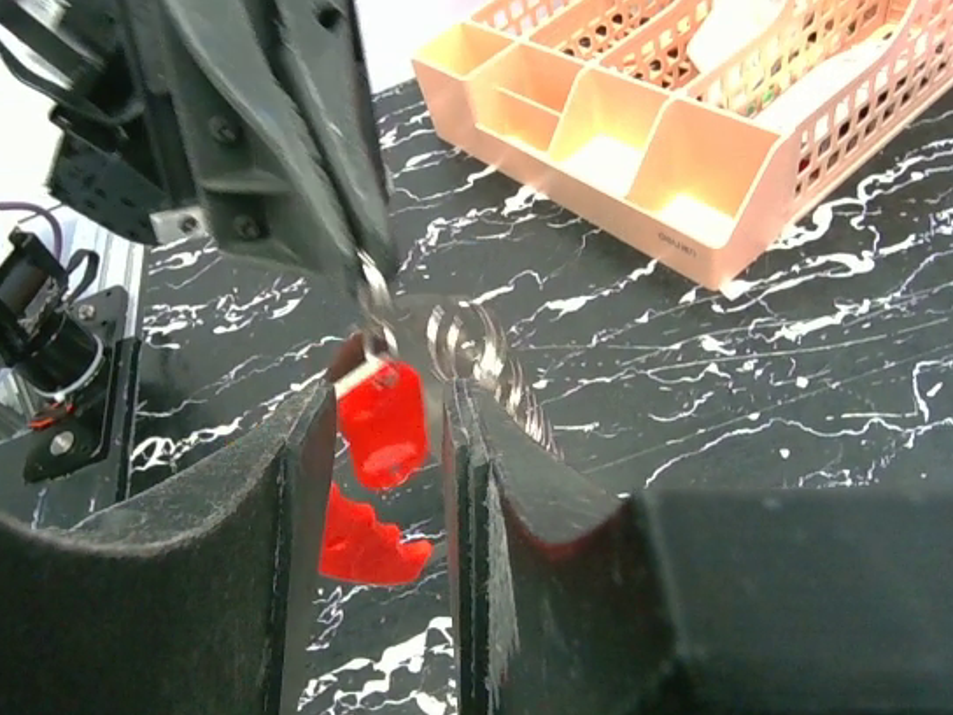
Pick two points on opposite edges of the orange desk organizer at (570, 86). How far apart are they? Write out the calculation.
Real span: about 40.8 cm
Opposite edges: (421, 86), (950, 86)
Apparent span = 950 - 421 = 529 px
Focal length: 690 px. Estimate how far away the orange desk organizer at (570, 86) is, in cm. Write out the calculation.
Depth = focal length * real span / apparent span = 690 * 40.8 / 529 = 53.2 cm
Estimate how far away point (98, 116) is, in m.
0.292
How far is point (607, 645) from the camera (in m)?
0.046
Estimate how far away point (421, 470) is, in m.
0.435
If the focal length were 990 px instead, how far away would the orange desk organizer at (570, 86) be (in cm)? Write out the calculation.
Depth = focal length * real span / apparent span = 990 * 40.8 / 529 = 76.4 cm
